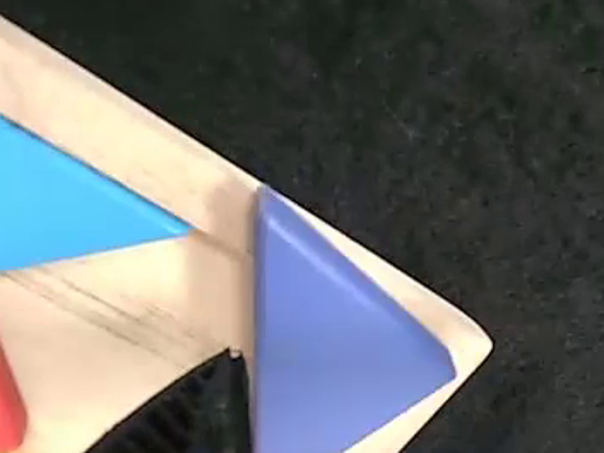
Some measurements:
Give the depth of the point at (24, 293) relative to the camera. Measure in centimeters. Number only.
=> 13.2
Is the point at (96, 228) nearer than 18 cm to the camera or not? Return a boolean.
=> True
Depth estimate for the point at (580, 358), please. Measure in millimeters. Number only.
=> 172
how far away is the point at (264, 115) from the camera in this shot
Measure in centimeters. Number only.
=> 13.0
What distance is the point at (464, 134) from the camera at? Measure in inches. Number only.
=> 5.5
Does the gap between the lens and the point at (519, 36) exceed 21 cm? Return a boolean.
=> False
